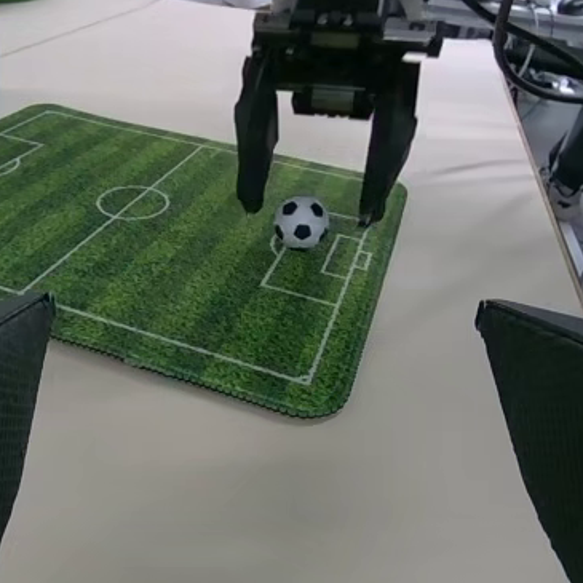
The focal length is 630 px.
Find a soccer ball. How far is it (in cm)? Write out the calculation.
Pixel: (302, 216)
Edge pixels: (275, 223), (328, 223)
Apparent span = 328 - 275 = 53 px
Real span ~ 2.3 cm
Depth = focal length * real span / apparent span = 630 * 2.3 / 53 = 27.3 cm
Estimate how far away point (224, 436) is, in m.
0.172
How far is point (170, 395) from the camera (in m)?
0.185
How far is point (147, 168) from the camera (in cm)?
32.8
